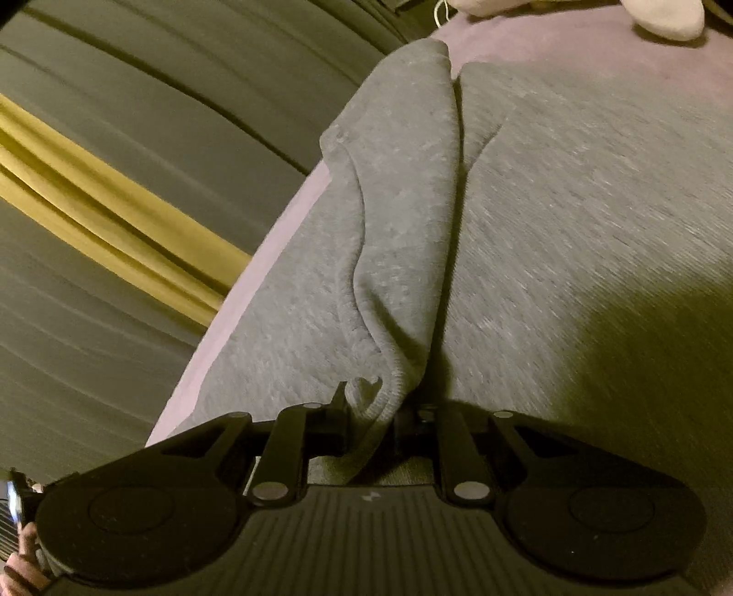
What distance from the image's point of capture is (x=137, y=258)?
2.834ft

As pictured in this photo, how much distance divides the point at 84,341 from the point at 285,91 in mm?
1050

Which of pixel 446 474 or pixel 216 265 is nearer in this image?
pixel 446 474

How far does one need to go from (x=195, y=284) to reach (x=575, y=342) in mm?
1104

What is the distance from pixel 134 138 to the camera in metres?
0.69

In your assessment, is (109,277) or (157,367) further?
(157,367)

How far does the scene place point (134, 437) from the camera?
1.11 meters

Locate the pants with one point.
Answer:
(549, 206)

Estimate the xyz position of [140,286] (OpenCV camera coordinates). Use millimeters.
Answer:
(-759, -85, 915)

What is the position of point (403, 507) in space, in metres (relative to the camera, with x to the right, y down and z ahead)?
(0.005, 0.034, 0.053)

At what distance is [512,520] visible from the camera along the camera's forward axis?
0.152ft

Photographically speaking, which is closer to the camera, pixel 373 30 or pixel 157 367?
pixel 373 30

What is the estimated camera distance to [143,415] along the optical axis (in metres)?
1.09

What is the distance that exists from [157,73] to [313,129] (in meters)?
0.52

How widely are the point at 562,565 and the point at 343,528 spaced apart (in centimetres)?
3.5

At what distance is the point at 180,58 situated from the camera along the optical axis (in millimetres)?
636

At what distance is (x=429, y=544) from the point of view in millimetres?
44

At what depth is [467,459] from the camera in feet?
0.22
